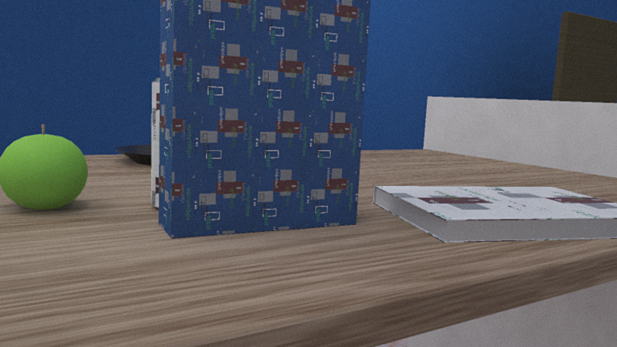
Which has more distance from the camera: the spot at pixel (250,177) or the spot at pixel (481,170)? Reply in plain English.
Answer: As for the spot at pixel (481,170) and the spot at pixel (250,177), the farther away is the spot at pixel (481,170).
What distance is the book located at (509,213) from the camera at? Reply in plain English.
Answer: In camera coordinates, the book located at (509,213) has a depth of 505 millimeters.
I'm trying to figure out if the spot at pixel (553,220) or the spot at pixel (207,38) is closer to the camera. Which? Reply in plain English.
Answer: Out of the spot at pixel (553,220) and the spot at pixel (207,38), closest to the camera is the spot at pixel (207,38).
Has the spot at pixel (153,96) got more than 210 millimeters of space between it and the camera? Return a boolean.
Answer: True
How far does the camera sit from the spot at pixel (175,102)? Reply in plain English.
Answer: The spot at pixel (175,102) is at a depth of 421 millimeters.
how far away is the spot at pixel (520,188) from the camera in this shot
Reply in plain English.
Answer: The z-distance from the camera to the spot at pixel (520,188) is 664 millimeters.
